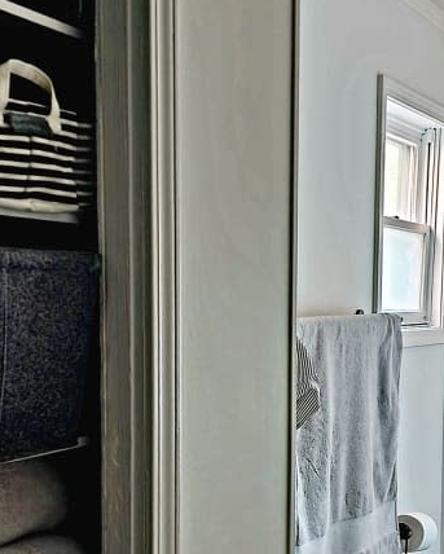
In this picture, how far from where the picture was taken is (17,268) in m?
1.20

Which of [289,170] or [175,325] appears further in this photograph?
[289,170]

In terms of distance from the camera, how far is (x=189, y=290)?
1.40m

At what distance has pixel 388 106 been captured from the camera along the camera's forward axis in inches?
133

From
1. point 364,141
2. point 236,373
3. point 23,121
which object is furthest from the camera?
point 364,141

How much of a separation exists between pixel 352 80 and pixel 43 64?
1.75m

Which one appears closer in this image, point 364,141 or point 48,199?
point 48,199

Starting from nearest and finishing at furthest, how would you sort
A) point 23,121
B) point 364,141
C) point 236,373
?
point 23,121, point 236,373, point 364,141

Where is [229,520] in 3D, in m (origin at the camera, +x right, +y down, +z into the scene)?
(0.01, 0.37, 1.48)

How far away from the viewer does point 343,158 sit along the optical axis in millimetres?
3000

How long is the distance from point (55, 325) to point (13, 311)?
0.07m

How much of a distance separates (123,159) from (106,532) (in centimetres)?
50

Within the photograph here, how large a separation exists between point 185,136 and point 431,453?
8.62ft

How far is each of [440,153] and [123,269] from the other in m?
2.65

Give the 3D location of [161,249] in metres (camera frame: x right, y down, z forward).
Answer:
(-0.08, -0.04, 1.33)

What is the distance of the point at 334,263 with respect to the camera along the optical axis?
2949mm

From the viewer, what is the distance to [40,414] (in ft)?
4.08

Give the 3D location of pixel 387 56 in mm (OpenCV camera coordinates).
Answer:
(530, -698, 3274)

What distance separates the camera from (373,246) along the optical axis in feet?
10.4

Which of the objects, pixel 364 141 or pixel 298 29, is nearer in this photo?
pixel 298 29

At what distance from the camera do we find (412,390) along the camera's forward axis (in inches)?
139

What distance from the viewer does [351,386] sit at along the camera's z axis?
283 centimetres

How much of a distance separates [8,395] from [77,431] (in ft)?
0.52
